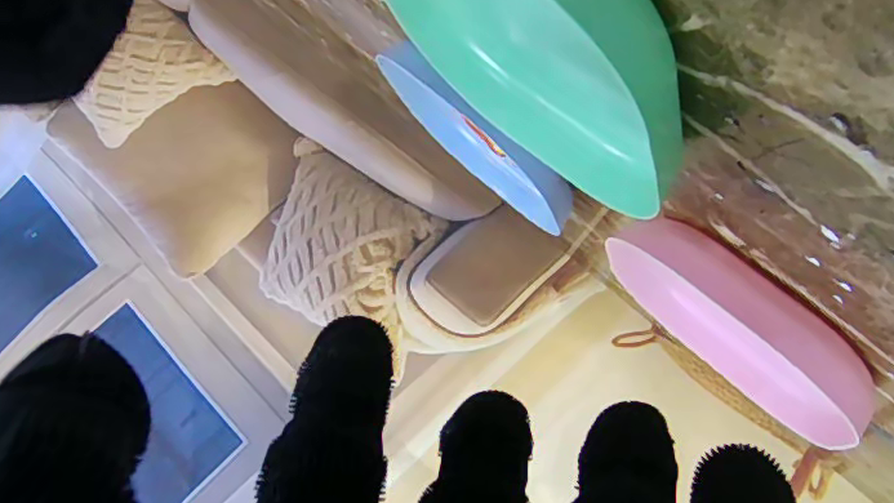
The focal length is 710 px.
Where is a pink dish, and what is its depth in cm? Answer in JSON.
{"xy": [759, 335], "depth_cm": 25.8}
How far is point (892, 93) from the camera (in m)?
0.136
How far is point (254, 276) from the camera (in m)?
0.720
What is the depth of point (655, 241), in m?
0.288
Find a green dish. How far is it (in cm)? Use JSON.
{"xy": [517, 69], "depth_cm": 26.5}
